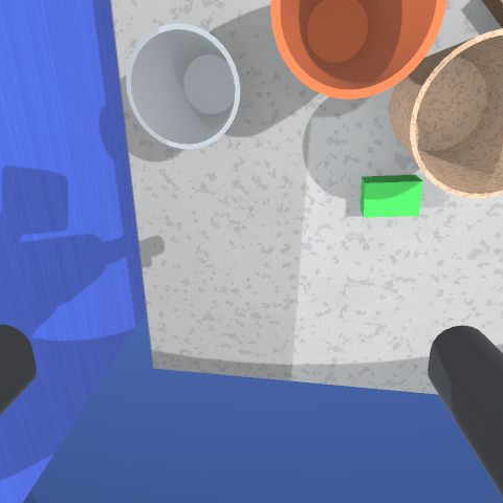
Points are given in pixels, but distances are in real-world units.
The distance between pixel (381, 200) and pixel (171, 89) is 183 millimetres.
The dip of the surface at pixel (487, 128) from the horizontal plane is 86°.
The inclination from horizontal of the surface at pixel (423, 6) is 87°.
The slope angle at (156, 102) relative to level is 82°.
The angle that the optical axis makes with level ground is 64°.
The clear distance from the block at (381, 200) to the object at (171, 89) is 115 millimetres.
